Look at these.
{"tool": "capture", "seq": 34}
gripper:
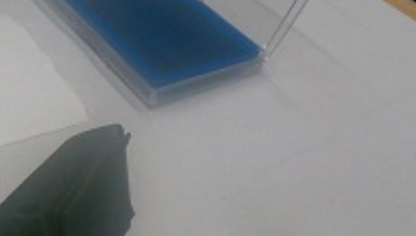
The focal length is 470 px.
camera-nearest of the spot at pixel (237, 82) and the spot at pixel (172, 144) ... the spot at pixel (172, 144)
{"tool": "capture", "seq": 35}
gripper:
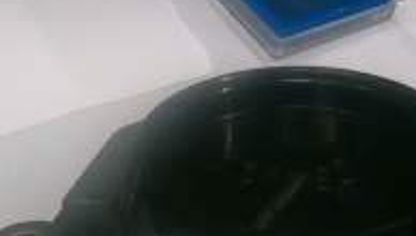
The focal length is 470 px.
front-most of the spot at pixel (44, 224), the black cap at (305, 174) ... the spot at pixel (44, 224)
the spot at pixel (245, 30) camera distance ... 257 millimetres
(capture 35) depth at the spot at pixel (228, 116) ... 129 millimetres
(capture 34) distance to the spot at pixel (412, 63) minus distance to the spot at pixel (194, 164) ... 136 millimetres
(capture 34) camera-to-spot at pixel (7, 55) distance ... 269 millimetres
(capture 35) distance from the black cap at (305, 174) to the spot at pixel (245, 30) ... 161 millimetres
